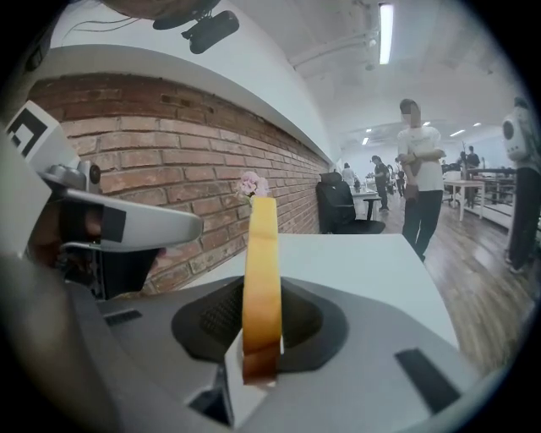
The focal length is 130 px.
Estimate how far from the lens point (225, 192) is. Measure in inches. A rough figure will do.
18

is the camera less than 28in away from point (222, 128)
Yes.

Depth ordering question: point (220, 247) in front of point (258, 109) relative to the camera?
Yes.

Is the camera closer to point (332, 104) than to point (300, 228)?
No.

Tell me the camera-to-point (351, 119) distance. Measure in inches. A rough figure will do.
80

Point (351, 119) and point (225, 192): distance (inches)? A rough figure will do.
125

